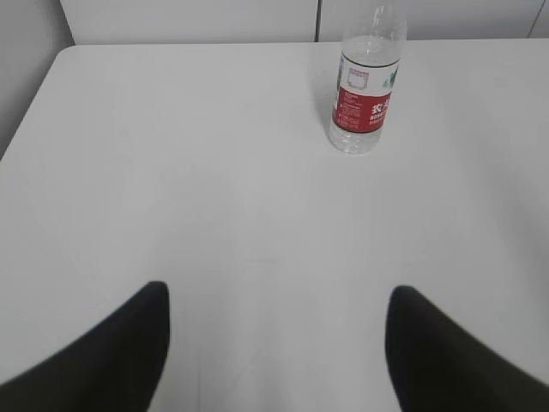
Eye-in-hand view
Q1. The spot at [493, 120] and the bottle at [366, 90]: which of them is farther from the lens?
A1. the spot at [493, 120]

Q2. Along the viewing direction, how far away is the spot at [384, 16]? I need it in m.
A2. 0.406 metres

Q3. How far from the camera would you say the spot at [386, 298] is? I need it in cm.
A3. 37.6 centimetres

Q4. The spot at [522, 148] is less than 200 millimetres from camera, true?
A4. no

